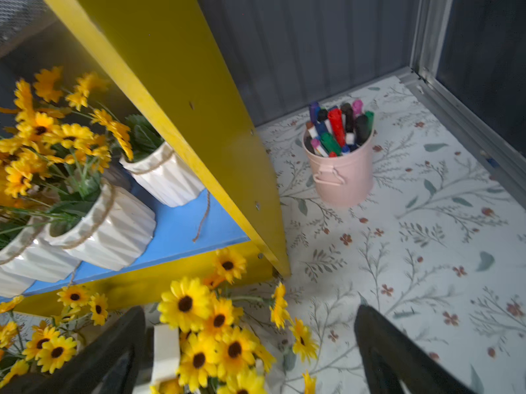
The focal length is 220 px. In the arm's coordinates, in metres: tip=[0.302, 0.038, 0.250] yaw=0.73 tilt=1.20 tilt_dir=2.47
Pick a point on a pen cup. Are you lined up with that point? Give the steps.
Pen cup: at (343, 174)
Where the gripper would land, going straight down: (331, 368)
Error right in the image ≈ 0.068 m
Error up in the image ≈ 0.196 m
Image right, in the arm's axes = (cos(yaw), sin(yaw)) = (cos(0.73), sin(0.73)) = (0.745, 0.667)
Image up, in the arm's axes = (-sin(yaw), cos(yaw)) = (-0.667, 0.745)
Move = error right · image right + error up · image up = 0.068 · (0.745, 0.667) + 0.196 · (-0.667, 0.745) = (-0.080, 0.191) m
Goal = tip + move = (0.302, 0.038) + (-0.080, 0.191) = (0.222, 0.229) m
Distance to move = √((-0.080)² + 0.191²) = 0.207 m
Lined up (within 0.02 m)? 0.207 ≥ 0.02, so no
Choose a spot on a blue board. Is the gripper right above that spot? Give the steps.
Blue board: at (172, 245)
Where the gripper would land, going straight down: (331, 368)
Error right in the image ≈ -0.153 m
Error up in the image ≈ 0.108 m
Image right, in the arm's axes = (cos(yaw), sin(yaw)) = (cos(0.73), sin(0.73)) = (0.745, 0.667)
Image up, in the arm's axes = (-sin(yaw), cos(yaw)) = (-0.667, 0.745)
Move = error right · image right + error up · image up = -0.153 · (0.745, 0.667) + 0.108 · (-0.667, 0.745) = (-0.186, -0.022) m
Goal = tip + move = (0.302, 0.038) + (-0.186, -0.022) = (0.116, 0.016) m
Distance to move = √((-0.186)² + (-0.022)²) = 0.187 m
Lined up (within 0.02 m)? 0.187 ≥ 0.02, so no
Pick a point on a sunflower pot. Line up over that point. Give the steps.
Sunflower pot: at (108, 238)
Where the gripper would land, going straight down: (331, 368)
Error right in the image ≈ -0.199 m
Error up in the image ≈ 0.100 m
Image right, in the arm's axes = (cos(yaw), sin(yaw)) = (cos(0.73), sin(0.73)) = (0.745, 0.667)
Image up, in the arm's axes = (-sin(yaw), cos(yaw)) = (-0.667, 0.745)
Move = error right · image right + error up · image up = -0.199 · (0.745, 0.667) + 0.100 · (-0.667, 0.745) = (-0.215, -0.058) m
Goal = tip + move = (0.302, 0.038) + (-0.215, -0.058) = (0.087, -0.020) m
Distance to move = √((-0.215)² + (-0.058)²) = 0.223 m
Lined up already (within 0.02 m)? 0.223 ≥ 0.02, so no
